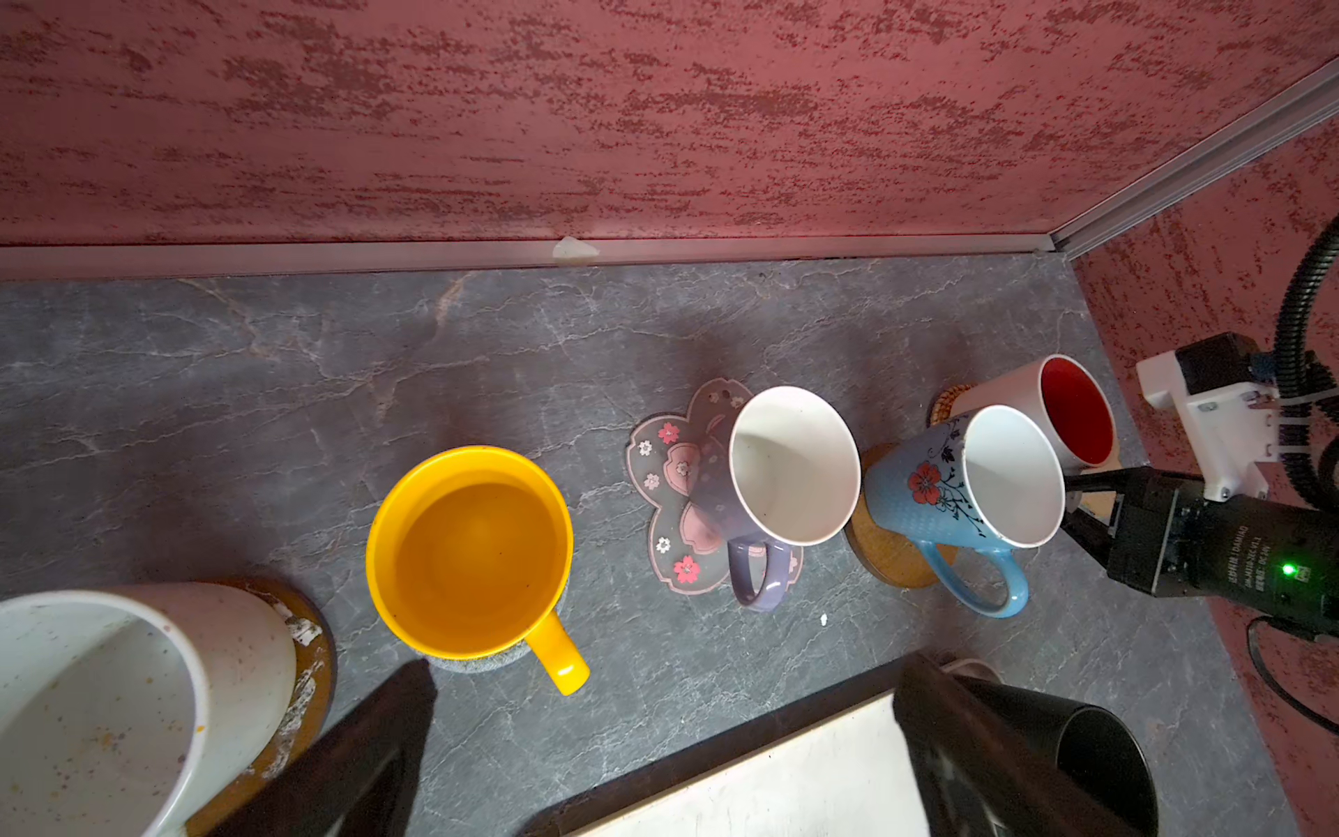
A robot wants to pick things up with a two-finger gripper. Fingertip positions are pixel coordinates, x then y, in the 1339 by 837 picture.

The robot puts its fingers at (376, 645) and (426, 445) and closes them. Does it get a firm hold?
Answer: Yes

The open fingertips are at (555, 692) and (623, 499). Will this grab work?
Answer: No

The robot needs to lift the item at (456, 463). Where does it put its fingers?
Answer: [[485, 663], [538, 460]]

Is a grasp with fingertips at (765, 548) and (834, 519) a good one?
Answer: No

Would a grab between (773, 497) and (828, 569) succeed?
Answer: Yes

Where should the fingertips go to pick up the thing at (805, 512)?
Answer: [[688, 466], [794, 565]]

